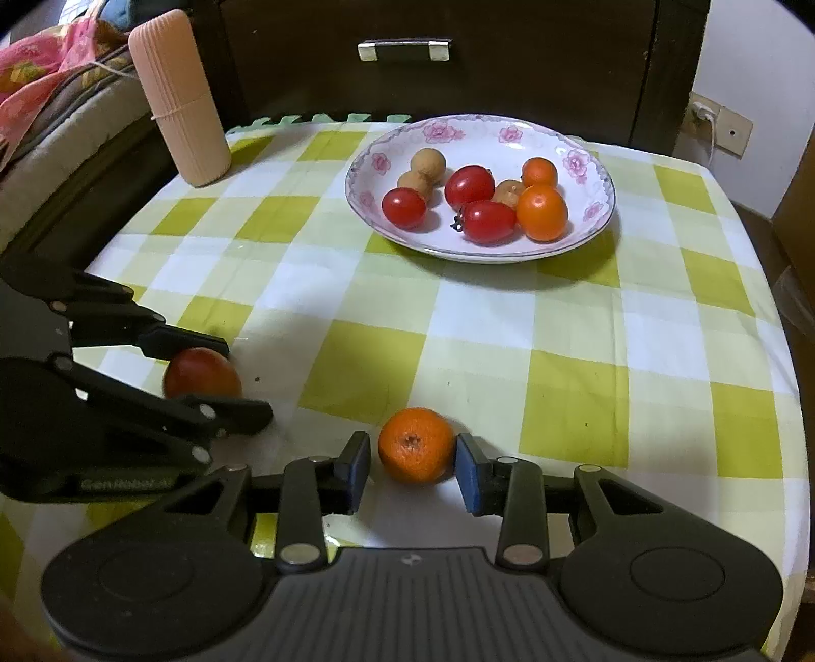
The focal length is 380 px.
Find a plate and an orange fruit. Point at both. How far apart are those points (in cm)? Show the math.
Plate: pixel (496, 143), depth ≈ 28.0 cm
Orange fruit: pixel (417, 442), depth ≈ 13.4 cm
Difference in the image plane ≈ 22.0 cm
Depth difference = 28.0 - 13.4 = 14.6 cm
Straight-line distance = √(difference in the image plane² + depth difference²) = √(22.0² + 14.6²) = 26.4 cm
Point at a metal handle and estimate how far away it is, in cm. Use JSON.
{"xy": [375, 49], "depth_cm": 27.7}
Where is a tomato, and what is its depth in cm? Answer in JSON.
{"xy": [403, 205], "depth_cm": 22.2}
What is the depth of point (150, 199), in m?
0.321
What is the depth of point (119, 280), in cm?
25.5
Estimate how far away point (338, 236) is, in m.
0.255
